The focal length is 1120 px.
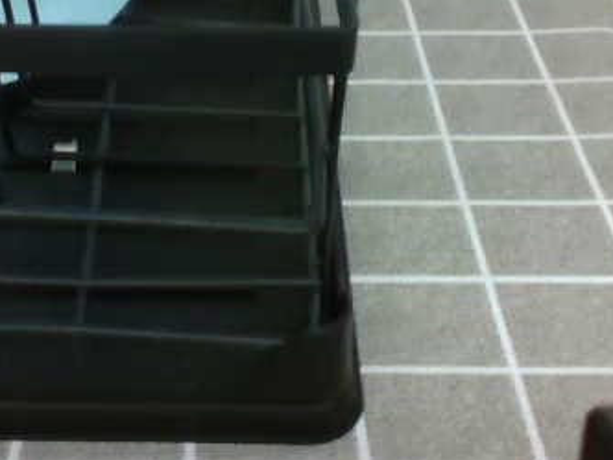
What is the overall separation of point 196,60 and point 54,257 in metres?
0.116

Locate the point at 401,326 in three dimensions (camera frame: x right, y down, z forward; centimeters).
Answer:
(3.0, 3.0, 35.6)

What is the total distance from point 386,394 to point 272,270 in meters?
0.060

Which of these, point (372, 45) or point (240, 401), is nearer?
point (240, 401)

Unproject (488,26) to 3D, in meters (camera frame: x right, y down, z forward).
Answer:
(0.082, -0.092, 0.510)

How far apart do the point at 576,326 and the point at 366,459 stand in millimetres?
89

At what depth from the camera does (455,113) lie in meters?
0.452

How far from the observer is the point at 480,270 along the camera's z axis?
381 mm

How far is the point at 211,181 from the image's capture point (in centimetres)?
39.5

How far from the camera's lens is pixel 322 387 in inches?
12.48

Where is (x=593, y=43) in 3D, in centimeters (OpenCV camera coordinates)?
(12.6, -8.3, 50.5)

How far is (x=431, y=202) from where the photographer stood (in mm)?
407

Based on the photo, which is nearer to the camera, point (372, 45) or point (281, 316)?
point (281, 316)

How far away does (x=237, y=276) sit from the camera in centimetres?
36.6

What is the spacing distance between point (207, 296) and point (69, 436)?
69 mm

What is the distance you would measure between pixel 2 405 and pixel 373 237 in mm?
142

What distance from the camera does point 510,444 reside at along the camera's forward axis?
12.76 inches

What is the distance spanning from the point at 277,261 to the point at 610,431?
0.263 metres

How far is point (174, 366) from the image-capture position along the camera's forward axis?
0.316 meters

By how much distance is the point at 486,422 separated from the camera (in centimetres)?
32.9
